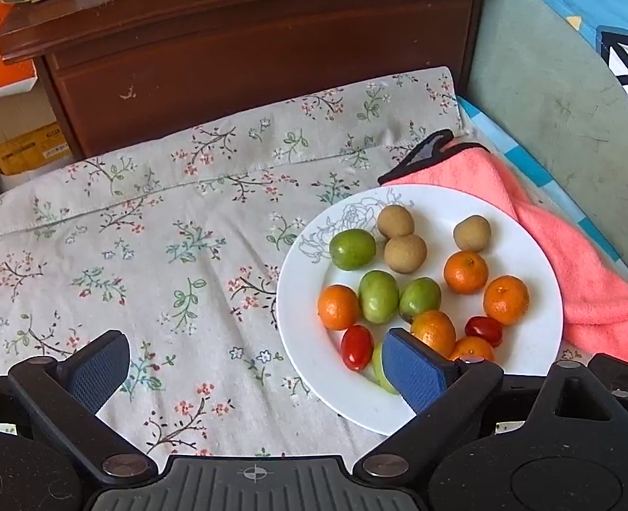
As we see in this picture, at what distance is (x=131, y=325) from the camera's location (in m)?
0.299

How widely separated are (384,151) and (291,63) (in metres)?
0.124

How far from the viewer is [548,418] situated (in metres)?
0.072

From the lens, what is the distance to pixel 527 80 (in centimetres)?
40.7

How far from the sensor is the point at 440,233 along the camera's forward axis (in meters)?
0.338

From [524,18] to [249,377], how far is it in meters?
0.419

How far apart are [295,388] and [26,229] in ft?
0.938

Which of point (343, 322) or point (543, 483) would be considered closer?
point (543, 483)

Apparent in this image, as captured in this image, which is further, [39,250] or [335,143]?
[335,143]

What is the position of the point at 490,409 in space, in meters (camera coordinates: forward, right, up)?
(0.091, 0.040, -0.035)

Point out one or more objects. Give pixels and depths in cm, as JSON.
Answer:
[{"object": "white plate", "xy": [537, 251], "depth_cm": 30.9}, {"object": "dark wooden cabinet", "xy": [256, 25], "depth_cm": 34.5}, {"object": "pink towel", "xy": [578, 269], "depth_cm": 30.4}]

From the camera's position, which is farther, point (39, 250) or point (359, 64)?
point (359, 64)

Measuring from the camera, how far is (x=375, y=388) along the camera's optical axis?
0.866ft

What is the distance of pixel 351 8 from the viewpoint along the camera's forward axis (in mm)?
362

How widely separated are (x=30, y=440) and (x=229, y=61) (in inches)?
14.53

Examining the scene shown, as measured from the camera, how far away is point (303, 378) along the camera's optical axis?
264 mm

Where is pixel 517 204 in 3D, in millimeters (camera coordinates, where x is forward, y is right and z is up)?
(346, 173, 40)

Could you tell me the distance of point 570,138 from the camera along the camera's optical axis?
375mm
